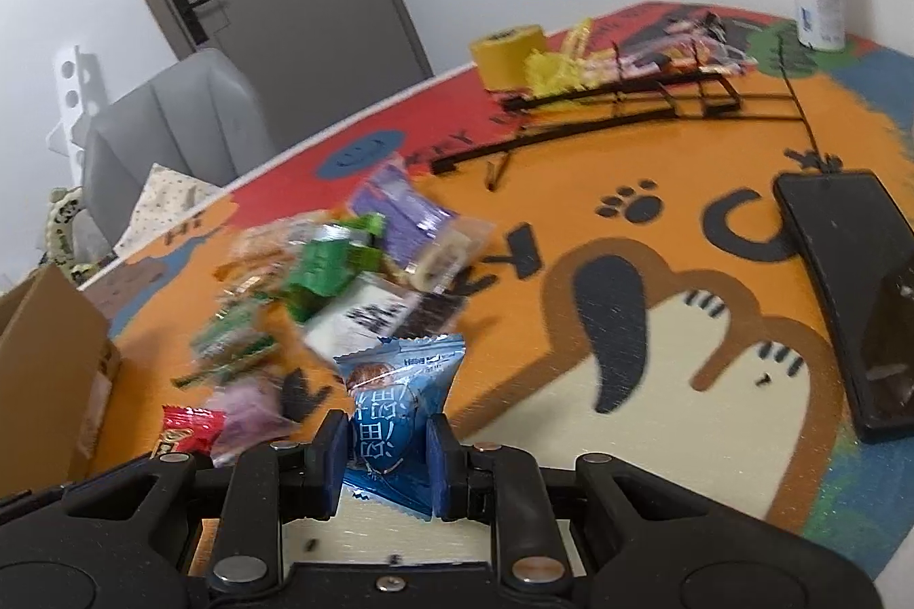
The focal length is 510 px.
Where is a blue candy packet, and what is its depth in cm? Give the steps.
Pixel: (396, 382)
Edge pixels: (371, 492), (403, 339)
Size in pixels = √((403 − 371)² + (492 − 339)²) = 156 px
Physical size ≈ 4.6 cm
Depth = focal length × physical size ÷ size in pixels = 510 × 4.6 ÷ 156 = 15.0 cm
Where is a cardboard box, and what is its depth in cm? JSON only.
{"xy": [4, 416], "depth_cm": 21.8}
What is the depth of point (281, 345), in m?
0.299
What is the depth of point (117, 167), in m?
0.988
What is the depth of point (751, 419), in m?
0.151
